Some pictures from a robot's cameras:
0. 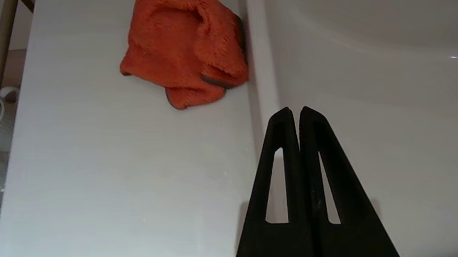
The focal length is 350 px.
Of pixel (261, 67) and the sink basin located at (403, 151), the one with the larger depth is the sink basin located at (403, 151).
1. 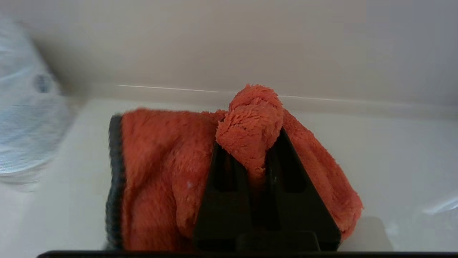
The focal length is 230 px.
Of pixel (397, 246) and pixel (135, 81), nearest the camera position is pixel (397, 246).
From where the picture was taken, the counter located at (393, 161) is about 6.2 inches away.
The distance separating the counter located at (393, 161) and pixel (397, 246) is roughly 2.1 inches.
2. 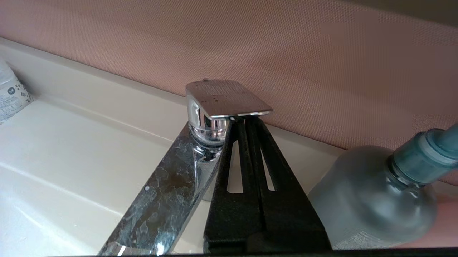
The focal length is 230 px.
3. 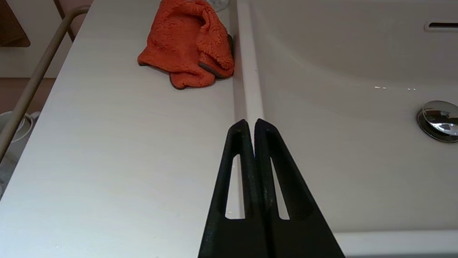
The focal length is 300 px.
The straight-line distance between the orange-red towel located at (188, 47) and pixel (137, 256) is 9.6 inches.
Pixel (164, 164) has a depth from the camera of 11.6 inches.
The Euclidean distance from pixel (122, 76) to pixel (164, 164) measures 5.8 inches.
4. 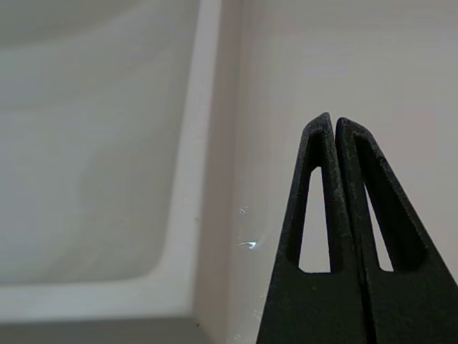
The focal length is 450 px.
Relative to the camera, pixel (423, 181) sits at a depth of 10.5 inches.
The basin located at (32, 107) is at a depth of 16.3 inches.
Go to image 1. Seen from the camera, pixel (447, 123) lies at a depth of 6.8 inches.
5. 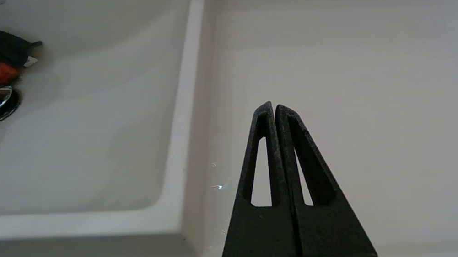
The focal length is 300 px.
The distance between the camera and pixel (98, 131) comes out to 14.2 inches.
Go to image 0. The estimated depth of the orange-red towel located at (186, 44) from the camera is 12.8 inches.
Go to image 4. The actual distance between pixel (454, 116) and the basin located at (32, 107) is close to 13.6 inches.
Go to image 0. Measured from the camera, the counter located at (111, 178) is 12.5 inches away.
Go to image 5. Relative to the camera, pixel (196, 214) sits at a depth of 8.8 inches.
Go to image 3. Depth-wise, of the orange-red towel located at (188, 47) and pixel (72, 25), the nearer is the orange-red towel located at (188, 47).
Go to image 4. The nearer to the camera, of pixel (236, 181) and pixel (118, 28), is pixel (236, 181).
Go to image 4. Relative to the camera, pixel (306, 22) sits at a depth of 13.8 inches.
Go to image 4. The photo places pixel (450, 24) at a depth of 12.9 inches.
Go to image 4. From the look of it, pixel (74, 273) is 12.3 inches from the camera.
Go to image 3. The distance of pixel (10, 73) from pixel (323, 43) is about 26.5 inches.
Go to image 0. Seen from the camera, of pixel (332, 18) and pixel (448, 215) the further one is pixel (332, 18).
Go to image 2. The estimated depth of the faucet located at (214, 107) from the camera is 5.4 inches.
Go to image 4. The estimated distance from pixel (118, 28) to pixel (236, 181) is 8.5 inches.
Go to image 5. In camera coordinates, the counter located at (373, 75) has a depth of 12.5 inches.
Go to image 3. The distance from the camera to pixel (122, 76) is 14.8 inches.
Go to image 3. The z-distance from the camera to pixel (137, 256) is 9.2 inches.
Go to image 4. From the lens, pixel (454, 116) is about 11.3 inches away.
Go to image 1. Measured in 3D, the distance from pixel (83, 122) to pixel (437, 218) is 9.6 inches.
